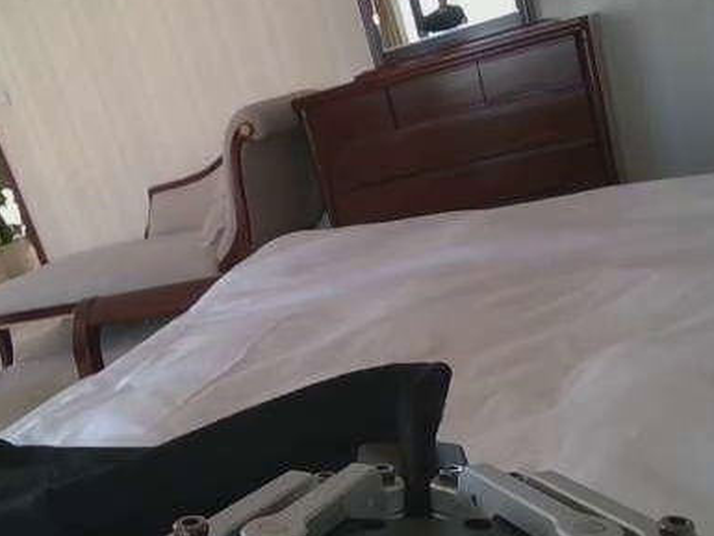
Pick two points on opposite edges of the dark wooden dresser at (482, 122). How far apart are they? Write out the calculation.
True span ≈ 111.2 cm
Edges: (315, 156), (602, 98)
Span in the image = sqrt((602 - 315)^2 + (156 - 98)^2) = 293 px
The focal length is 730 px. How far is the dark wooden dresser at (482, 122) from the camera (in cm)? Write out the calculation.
Distance from the camera = focal length * true span / span in the image = 730 * 111.2 / 293 = 277.1 cm
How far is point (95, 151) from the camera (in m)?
3.898
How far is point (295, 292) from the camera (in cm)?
102.7
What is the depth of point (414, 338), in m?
0.737
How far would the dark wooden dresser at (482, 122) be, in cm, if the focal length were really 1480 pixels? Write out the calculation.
Distance from the camera = focal length * true span / span in the image = 1480 * 111.2 / 293 = 561.7 cm
